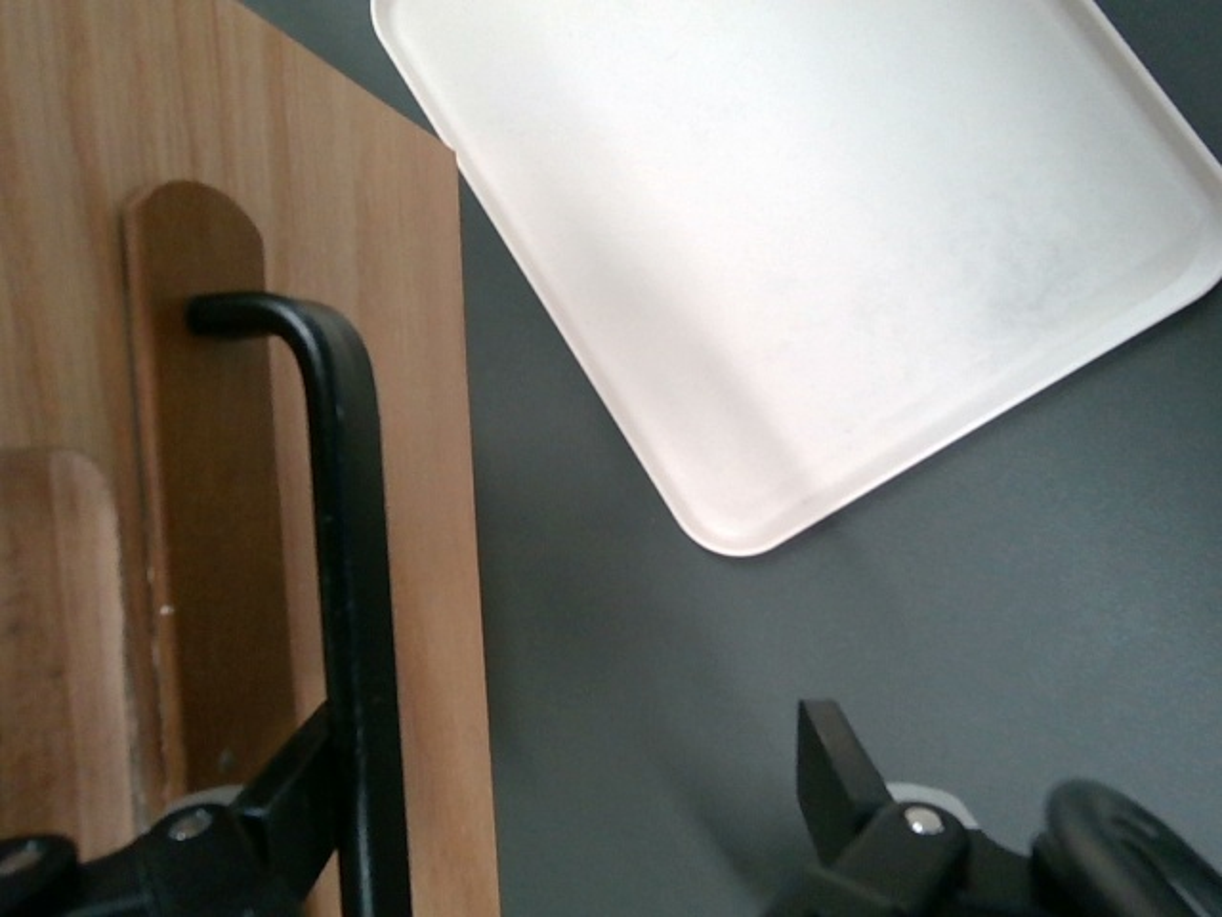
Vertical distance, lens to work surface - 372 millimetres
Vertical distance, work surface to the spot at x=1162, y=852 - 272 millimetres
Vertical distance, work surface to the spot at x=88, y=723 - 281 millimetres
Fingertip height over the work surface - 231 millimetres
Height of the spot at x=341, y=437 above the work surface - 267 millimetres
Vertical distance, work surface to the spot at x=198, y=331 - 260 millimetres
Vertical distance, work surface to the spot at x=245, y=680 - 256 millimetres
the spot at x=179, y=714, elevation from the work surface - 272 millimetres
